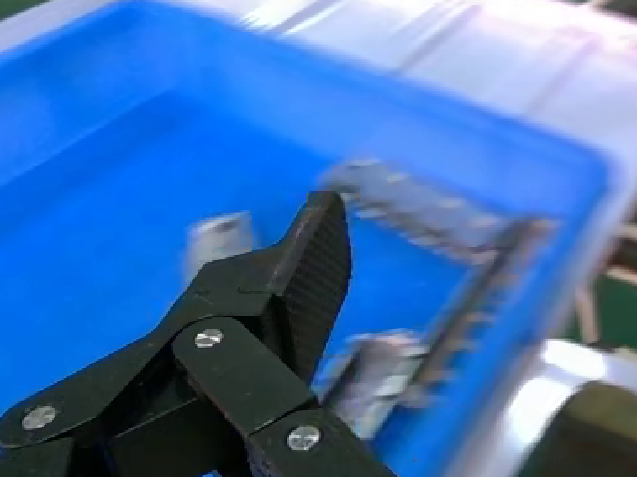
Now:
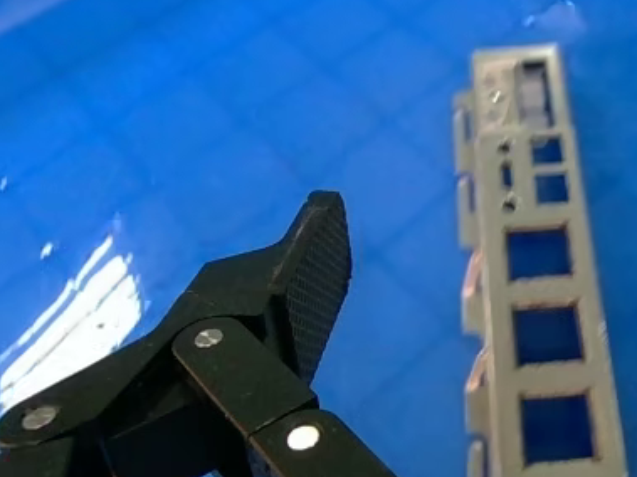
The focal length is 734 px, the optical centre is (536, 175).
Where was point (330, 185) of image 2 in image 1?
[113, 309]
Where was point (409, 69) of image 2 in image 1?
[158, 240]
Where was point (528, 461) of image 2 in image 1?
hidden
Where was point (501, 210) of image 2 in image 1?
hidden
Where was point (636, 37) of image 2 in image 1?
[294, 203]
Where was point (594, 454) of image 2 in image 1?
hidden
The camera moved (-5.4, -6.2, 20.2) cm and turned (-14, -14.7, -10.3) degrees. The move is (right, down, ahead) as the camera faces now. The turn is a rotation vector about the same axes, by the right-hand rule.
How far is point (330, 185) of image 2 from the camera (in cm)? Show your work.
In image 1: (113, 309)
Lens distortion: small
Corrected for the turn = (113, 309) rotated by (14, 14.7, 10.3) degrees = (337, 70)
Disparity in y = 70 - 185 = -115 px
Pixels from centre = 70 - 175 = -105 px
Depth = (focal length · move down - pixels from centre · move ahead) / disparity = (734 · (-6.2) - (-105) · 20.2) / (-115) = (-4550.8 - (-2121)) / (-115) = -2429.8 / (-115) = 21.1 cm
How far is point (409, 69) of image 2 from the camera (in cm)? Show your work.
In image 1: (158, 240)
Lens distortion: small
Corrected for the turn = (158, 240) rotated by (14, 14.7, 10.3) degrees = (379, 14)
Disparity in y = 14 - 69 = -55 px
Pixels from centre = 14 - 175 = -161 px
Depth = (focal length · move down - pixels from centre · move ahead) / disparity = (734 · (-6.2) - (-161) · 20.2) / (-55) = (-4550.8 - (-3252.2)) / (-55) = -1298.6 / (-55) = 23.6 cm
